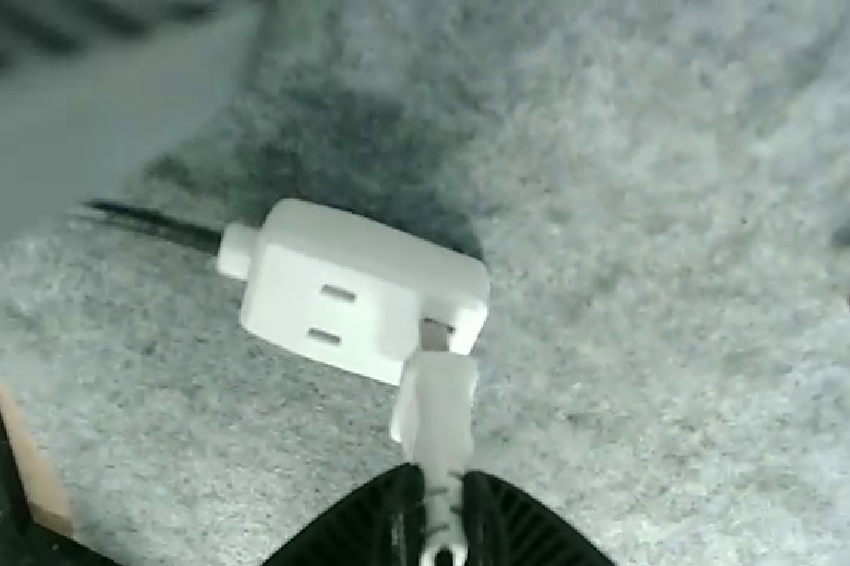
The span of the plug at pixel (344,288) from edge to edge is 33 mm.
